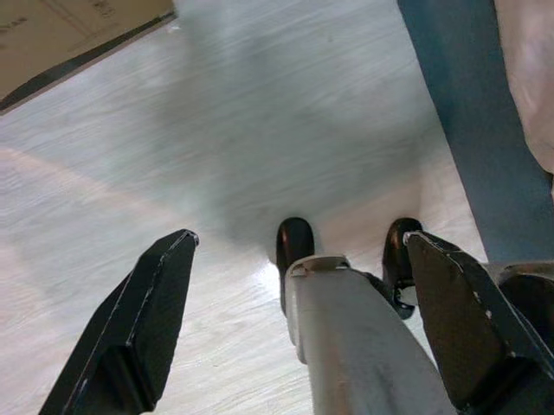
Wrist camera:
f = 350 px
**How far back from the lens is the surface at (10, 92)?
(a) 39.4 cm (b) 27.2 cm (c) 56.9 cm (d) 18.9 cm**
c

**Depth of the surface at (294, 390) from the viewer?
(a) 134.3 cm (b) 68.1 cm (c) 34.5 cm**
b

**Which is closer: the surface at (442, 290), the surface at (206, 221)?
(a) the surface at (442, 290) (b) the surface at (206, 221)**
a

